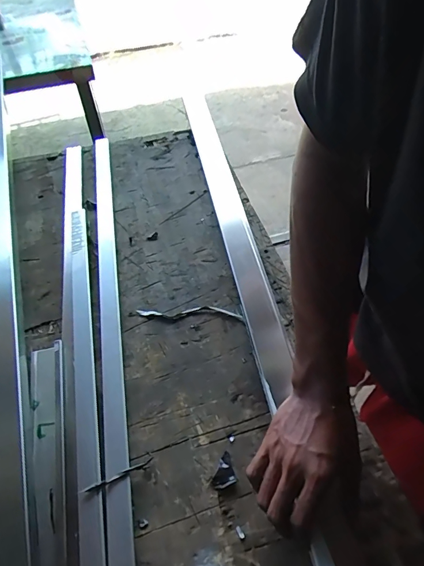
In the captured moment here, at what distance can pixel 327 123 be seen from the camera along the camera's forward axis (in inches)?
12.74

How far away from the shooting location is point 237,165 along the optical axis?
90.10 inches

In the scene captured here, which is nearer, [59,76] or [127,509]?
[127,509]

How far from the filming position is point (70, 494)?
41.5 centimetres

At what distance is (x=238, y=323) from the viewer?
1.810 feet

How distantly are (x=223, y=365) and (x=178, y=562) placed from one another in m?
0.220

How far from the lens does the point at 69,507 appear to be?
0.405 metres

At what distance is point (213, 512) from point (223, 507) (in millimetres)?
11

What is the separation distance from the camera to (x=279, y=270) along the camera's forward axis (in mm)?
606

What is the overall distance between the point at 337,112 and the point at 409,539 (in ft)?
1.376

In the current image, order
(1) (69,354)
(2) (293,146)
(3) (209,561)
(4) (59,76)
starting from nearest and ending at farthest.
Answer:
(3) (209,561) → (1) (69,354) → (4) (59,76) → (2) (293,146)

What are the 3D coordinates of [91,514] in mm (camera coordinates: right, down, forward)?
(-127, 244, 404)

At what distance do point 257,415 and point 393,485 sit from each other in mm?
163

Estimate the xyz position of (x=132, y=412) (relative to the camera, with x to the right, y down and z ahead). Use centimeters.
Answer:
(-10.0, 16.2, 48.2)

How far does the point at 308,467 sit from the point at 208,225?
42.6 centimetres

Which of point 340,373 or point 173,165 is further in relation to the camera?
point 173,165

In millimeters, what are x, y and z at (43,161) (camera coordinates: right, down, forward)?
(-346, -249, 788)

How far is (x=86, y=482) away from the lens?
1.382ft

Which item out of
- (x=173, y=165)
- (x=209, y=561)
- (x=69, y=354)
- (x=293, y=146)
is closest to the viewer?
(x=209, y=561)

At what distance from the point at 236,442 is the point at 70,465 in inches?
7.54

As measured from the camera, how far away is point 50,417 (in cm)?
47.1

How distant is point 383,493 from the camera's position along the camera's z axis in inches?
16.45

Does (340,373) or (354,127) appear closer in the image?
(354,127)
